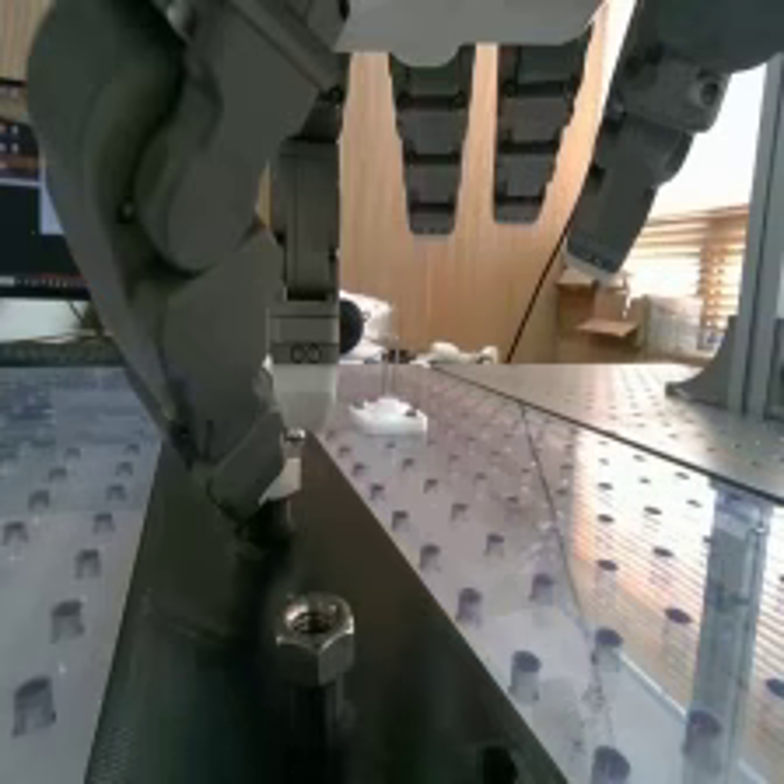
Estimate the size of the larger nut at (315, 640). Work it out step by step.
Actual span ≈ 1.2 cm
Edge pixels: (278, 640), (351, 640)
Span in pixels = 351 − 278 = 73 px
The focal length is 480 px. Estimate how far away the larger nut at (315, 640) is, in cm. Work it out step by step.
Depth = focal length × actual span / span in pixels = 480 × 1.2 / 73 = 7.9 cm
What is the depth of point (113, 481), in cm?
19.5
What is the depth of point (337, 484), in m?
0.182
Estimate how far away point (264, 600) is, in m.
0.114
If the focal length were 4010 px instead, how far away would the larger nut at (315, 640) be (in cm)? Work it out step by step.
Depth = focal length × actual span / span in pixels = 4010 × 1.2 / 73 = 65.9 cm
